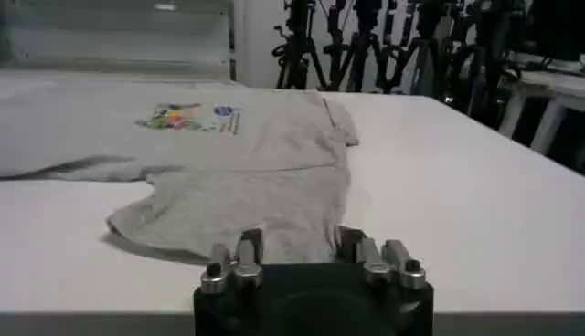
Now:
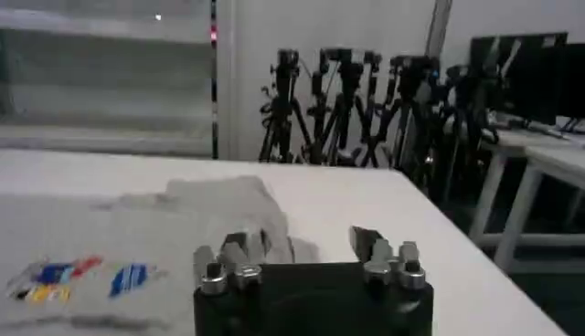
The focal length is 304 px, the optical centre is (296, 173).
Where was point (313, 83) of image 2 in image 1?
[329, 20]
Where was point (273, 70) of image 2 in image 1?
[288, 6]
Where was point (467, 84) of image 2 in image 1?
[488, 21]
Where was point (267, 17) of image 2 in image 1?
out of view
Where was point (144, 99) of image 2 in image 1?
[150, 43]
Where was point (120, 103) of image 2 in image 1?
[125, 47]
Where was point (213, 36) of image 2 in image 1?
out of view
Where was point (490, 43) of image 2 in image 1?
out of view
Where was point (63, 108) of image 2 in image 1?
[65, 53]
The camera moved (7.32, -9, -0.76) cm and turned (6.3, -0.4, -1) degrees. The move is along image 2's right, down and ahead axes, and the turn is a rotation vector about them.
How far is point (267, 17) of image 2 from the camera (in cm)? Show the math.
In image 1: out of view, so can't triangulate
Depth: about 147.9 cm
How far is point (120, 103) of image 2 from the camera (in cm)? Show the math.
In image 1: (125, 47)
Lens distortion: small
Without the rotation = (125, 47) rotated by (-6.3, 0.4, 1) degrees = (136, 82)
Shift in y = 82 - 103 = -21 px
Pixels from centre = 82 - 173 = -91 px
Depth = (focal length * move down - pixels from centre * move ahead) / shift = (304 * (-9) - (-91) * (-0.76)) / (-21) = (-2736 - 69.16) / (-21) = -2805.16 / (-21) = 133.6 cm
